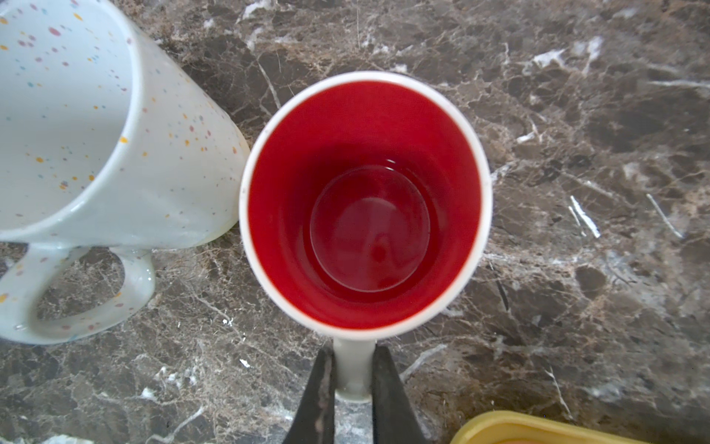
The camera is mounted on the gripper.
**Question:** The speckled white mug at (165, 154) or the red mug at (365, 230): which one is farther away from the camera?
**Answer:** The red mug.

**Question:** Can you estimate how far the speckled white mug at (165, 154) is from the red mug at (365, 230)?
**Answer:** Approx. 99 millimeters.

**Question:** the depth at the surface at (179, 90)?
**Answer:** Approx. 102 millimeters.

**Question:** Find out if the surface at (595, 420) is farther than 310 millimeters from the camera
Yes or no?
**Answer:** No.

**Question:** Give me the range from the camera to the surface at (590, 60).
**Answer:** Approx. 161 millimeters.

**Question:** Find the depth of the surface at (128, 416).
**Answer:** Approx. 163 millimeters.

**Question:** Give the 3D distance separating the surface at (595, 420) and the surface at (128, 416).
**Answer:** Approx. 281 millimeters.

**Question:** How far does the surface at (328, 103) lie from the point of view of this shot?
**Answer:** Approx. 94 millimeters.

